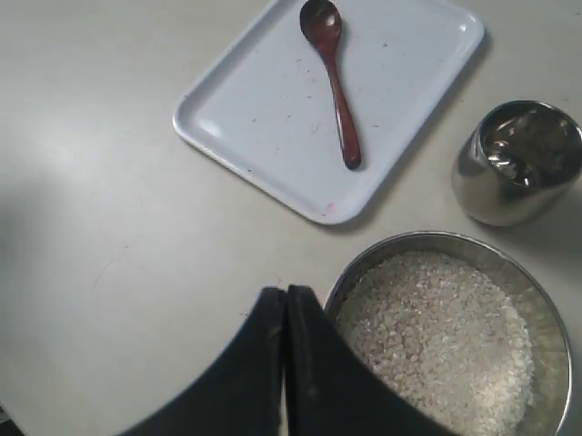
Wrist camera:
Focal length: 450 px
Question: Point to the white tray, then give the depth in centimetres.
Answer: column 265, row 109, 40.7cm

Question: Find the bowl and give the pixel.
Answer: column 427, row 238

Question: What's the distance to point column 392, row 268 from the camera position? Tell me briefly.
Answer: Approximately 29.2cm.

